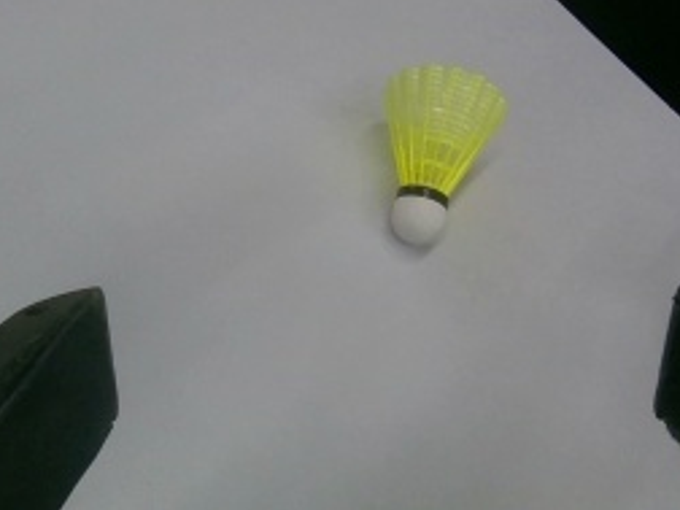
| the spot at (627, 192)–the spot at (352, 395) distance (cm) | 24 |
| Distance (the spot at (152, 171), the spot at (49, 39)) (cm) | 9 |
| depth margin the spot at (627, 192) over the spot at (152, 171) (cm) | 11 |
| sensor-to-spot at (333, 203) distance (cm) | 29 |
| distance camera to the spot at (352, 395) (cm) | 24 |
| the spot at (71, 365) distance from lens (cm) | 7 |
